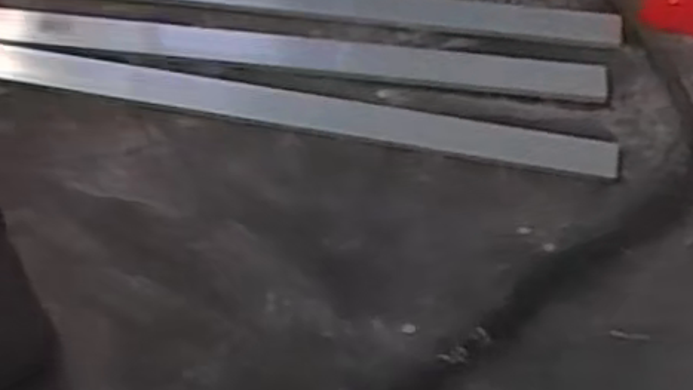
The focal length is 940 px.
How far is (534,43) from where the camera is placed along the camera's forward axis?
73.36 inches

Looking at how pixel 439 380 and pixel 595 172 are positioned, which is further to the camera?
pixel 595 172

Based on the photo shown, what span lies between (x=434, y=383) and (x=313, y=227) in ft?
1.176

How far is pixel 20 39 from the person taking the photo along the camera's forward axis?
183.8cm

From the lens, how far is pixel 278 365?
1545 millimetres

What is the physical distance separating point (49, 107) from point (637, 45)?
3.773ft

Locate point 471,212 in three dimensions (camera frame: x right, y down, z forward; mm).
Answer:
(225, 32, 1688)

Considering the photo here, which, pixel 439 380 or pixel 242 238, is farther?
pixel 242 238

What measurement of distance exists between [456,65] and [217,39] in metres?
0.470

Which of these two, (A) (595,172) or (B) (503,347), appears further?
(A) (595,172)

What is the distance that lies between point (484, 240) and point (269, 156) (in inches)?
16.83

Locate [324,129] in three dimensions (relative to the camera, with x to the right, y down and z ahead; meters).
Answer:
(-0.042, -0.123, 1.774)

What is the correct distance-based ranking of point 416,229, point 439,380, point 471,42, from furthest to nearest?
point 471,42, point 416,229, point 439,380

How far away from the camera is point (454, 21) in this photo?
6.186ft

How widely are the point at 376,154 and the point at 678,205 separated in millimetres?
562

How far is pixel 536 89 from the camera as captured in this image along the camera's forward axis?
1814 millimetres

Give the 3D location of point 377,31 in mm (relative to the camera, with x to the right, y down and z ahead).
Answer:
(62, -325, 1861)

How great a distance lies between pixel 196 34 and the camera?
1.846m

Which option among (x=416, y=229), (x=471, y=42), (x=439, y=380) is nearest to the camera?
(x=439, y=380)

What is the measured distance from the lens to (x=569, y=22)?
188.5 cm

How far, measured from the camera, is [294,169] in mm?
1742

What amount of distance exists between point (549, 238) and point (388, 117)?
38.7 centimetres

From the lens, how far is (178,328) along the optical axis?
5.112ft
